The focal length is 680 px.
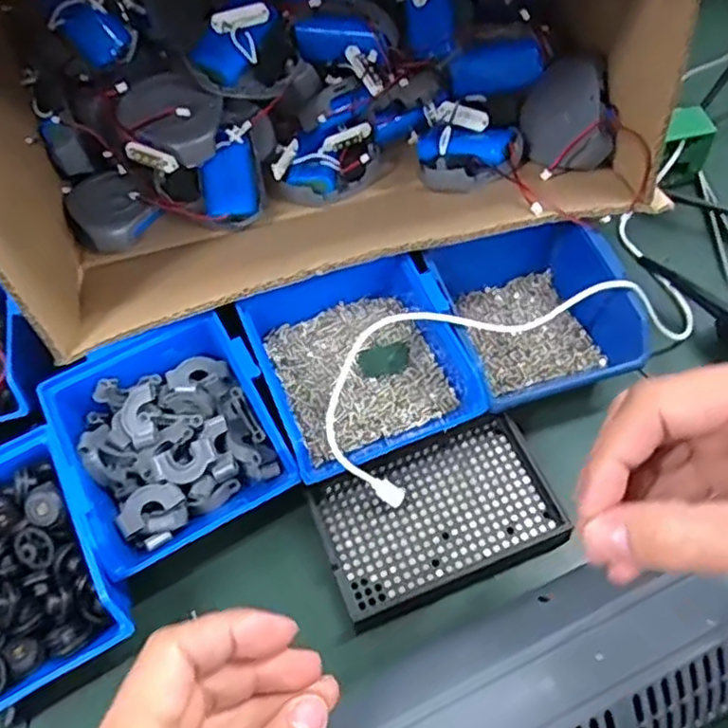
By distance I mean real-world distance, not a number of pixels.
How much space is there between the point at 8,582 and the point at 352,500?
19.6 cm

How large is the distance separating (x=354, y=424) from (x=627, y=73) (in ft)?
0.93

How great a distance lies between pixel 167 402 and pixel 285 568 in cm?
13.3

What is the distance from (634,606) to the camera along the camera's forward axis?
0.972 feet

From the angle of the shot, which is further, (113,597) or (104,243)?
(104,243)

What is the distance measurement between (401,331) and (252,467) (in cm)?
13.3

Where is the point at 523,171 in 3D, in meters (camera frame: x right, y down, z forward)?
(0.118, -0.143, 0.503)

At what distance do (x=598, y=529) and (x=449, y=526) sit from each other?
163 millimetres

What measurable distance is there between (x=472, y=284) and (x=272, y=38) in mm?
229

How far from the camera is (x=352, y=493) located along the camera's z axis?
1.357 ft

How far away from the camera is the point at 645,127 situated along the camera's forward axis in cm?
42.3

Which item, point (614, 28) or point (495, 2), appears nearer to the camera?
point (614, 28)

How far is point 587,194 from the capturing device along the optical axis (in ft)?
1.51

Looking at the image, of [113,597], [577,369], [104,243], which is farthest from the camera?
[104,243]

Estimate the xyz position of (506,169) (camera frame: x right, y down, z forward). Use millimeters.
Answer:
(100, -137, 477)

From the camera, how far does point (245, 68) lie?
1.591 feet

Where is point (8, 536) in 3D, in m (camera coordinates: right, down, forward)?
(-0.202, 0.098, 0.385)

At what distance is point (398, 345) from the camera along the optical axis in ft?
1.48

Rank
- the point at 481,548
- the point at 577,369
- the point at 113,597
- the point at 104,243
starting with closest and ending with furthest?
the point at 113,597 → the point at 481,548 → the point at 577,369 → the point at 104,243

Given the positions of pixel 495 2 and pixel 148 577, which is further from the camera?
pixel 495 2

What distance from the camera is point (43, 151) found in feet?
1.68

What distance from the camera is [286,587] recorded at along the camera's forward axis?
394mm

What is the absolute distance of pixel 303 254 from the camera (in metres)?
0.50
